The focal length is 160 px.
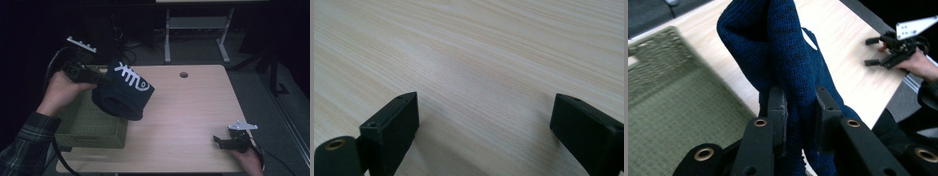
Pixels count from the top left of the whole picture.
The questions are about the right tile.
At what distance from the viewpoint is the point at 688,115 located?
355mm

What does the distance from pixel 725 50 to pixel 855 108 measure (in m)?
0.40

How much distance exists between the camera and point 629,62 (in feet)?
1.13

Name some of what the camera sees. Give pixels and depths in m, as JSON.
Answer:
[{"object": "knit", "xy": [789, 73], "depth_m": 0.088}]

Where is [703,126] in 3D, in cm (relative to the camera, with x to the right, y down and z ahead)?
(-17.7, 8.6, 35.3)

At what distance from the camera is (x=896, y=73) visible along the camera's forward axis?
1.727 feet

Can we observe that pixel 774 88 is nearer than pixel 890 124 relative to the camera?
Yes

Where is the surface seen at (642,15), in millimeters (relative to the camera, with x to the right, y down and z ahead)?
(-1022, -529, 1146)

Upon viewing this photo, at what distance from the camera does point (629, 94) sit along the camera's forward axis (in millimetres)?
347

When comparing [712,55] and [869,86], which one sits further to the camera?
[869,86]

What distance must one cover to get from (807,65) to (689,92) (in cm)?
37.0

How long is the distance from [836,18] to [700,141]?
566 millimetres

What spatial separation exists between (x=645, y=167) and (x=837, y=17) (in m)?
0.67

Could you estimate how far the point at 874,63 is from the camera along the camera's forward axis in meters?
0.48

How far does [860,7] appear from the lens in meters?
1.51

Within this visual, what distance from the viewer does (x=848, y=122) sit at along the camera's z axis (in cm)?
7.2

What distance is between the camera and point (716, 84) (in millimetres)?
389

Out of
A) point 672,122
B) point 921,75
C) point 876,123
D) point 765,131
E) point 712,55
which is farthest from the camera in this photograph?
point 876,123
